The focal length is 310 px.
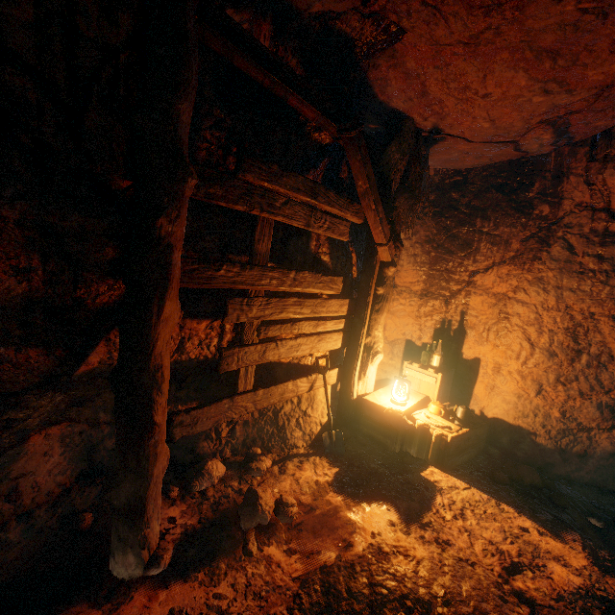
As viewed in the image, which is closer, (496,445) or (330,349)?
(330,349)

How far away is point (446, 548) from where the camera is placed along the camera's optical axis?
9.29 feet

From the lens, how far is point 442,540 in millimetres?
2898

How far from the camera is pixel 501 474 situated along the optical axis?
12.9 ft

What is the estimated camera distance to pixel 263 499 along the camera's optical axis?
2.97 m

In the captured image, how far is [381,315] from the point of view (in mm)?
4672

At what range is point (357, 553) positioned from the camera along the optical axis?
8.61ft

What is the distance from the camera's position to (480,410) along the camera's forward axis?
16.9ft

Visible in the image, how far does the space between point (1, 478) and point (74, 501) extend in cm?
66

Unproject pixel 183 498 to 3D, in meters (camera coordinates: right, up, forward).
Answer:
(-1.26, -1.92, 3.10)

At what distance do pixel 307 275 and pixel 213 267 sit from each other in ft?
4.09

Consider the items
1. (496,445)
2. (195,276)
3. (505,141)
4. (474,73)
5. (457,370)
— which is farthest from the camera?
(457,370)

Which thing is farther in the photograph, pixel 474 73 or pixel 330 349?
pixel 330 349

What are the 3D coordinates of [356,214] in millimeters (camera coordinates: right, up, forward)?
(657, 1231, 4082)

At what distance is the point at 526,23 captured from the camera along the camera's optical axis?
2326 mm

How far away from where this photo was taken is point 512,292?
4.84 meters

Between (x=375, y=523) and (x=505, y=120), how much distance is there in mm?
4676

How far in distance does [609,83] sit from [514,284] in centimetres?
264

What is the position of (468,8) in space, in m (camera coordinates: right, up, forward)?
(1.17, 2.18, 2.24)

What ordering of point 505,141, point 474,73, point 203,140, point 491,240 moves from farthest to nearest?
1. point 491,240
2. point 505,141
3. point 474,73
4. point 203,140

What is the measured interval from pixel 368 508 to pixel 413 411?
70.2 inches

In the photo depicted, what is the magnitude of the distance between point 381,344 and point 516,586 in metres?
2.88

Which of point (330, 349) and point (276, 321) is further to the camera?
point (330, 349)
